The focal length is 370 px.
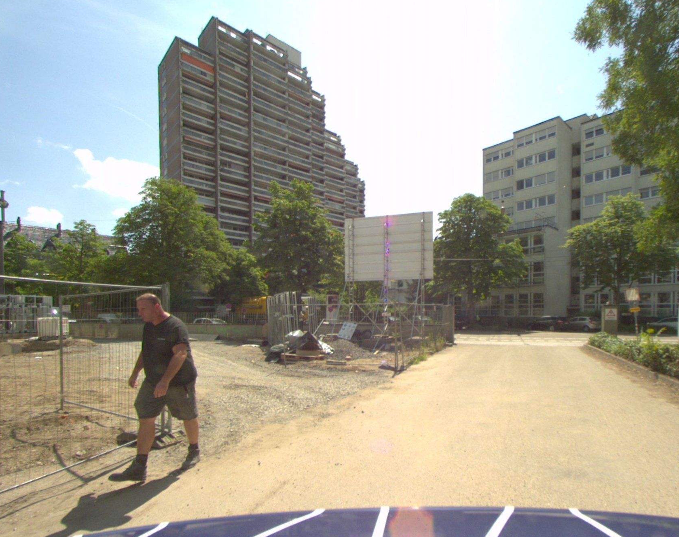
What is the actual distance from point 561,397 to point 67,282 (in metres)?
41.1

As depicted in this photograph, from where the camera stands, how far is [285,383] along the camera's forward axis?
9.57m

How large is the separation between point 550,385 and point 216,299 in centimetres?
6251

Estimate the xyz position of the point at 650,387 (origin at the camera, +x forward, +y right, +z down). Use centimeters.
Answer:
(685, 668, 249)

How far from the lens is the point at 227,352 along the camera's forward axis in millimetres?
17708

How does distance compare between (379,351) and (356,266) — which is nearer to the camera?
(379,351)

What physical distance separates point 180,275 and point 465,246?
2573 centimetres

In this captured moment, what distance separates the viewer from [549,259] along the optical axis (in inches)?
1595

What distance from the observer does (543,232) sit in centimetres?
4134

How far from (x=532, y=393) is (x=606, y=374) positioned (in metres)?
3.24

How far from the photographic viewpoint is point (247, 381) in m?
9.82

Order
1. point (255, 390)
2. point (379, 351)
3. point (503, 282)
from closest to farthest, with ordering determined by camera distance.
1. point (255, 390)
2. point (379, 351)
3. point (503, 282)

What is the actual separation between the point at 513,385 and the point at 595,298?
43539 mm

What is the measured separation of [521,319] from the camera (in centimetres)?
4092

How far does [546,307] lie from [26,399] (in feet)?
144

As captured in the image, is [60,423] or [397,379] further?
[397,379]

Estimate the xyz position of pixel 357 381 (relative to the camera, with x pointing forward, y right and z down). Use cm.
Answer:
(950, 52, 300)

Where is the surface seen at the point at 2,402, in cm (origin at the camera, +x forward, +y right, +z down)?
(819, -683, 280)

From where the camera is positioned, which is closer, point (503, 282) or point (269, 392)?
point (269, 392)

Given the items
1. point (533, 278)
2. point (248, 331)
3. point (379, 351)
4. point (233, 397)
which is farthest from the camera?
point (533, 278)

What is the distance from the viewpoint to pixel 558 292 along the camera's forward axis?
41820 millimetres

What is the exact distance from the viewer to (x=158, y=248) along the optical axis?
1298 inches

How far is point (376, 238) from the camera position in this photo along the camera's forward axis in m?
20.5
